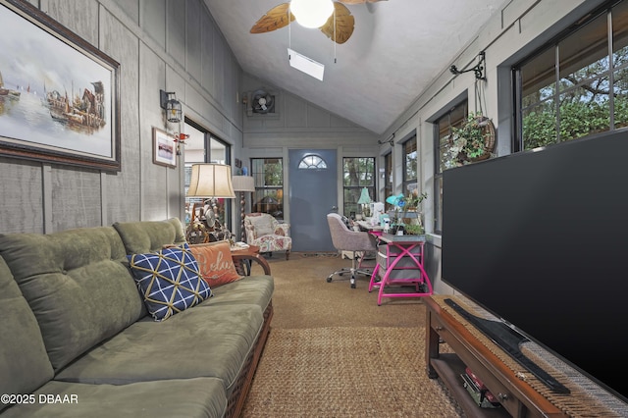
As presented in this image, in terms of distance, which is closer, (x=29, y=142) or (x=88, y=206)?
(x=29, y=142)

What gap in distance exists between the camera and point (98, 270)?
1.36 meters

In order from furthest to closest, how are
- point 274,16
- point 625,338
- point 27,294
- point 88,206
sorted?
point 274,16, point 88,206, point 27,294, point 625,338

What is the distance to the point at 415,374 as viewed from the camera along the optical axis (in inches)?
71.1

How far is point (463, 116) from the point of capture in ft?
9.48

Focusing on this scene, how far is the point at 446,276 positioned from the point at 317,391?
3.27 feet

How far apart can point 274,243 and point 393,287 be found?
235 cm

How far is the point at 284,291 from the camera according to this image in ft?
11.5

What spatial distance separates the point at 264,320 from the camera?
79.3 inches

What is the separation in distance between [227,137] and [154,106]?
224 centimetres

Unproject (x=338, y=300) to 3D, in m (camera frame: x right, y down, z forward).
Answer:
(0.26, 0.99, 3.16)

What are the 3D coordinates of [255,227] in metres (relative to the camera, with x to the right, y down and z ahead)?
(-1.06, 0.33, 5.30)

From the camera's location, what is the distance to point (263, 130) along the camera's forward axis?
19.7ft

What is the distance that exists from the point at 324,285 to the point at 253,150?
11.1ft

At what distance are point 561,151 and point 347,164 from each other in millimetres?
5214

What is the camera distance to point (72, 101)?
1.61 m

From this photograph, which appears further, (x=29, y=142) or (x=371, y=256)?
(x=371, y=256)

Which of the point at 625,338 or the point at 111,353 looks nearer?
the point at 625,338

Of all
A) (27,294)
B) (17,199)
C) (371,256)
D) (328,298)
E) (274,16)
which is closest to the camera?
(27,294)

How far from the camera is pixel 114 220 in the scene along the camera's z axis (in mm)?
1992

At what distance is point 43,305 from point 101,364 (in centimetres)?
30

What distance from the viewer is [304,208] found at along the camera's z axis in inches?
240

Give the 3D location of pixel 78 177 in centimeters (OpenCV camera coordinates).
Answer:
(-136, -18, 169)
